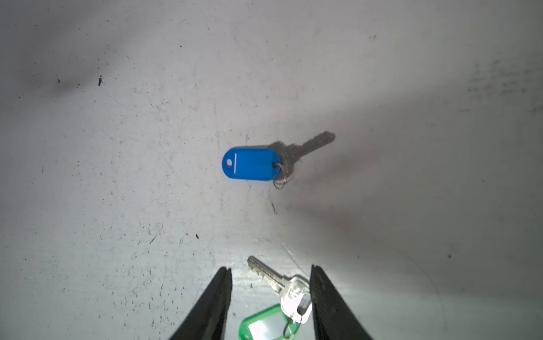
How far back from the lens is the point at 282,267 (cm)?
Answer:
13.7 centimetres
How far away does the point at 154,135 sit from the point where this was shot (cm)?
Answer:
17.7 centimetres
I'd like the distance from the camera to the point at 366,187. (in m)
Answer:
0.121 metres
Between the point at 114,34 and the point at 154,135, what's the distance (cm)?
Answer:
11.4 centimetres
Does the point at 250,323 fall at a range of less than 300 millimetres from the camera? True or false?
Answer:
True
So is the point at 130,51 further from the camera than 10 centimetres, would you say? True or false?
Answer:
True
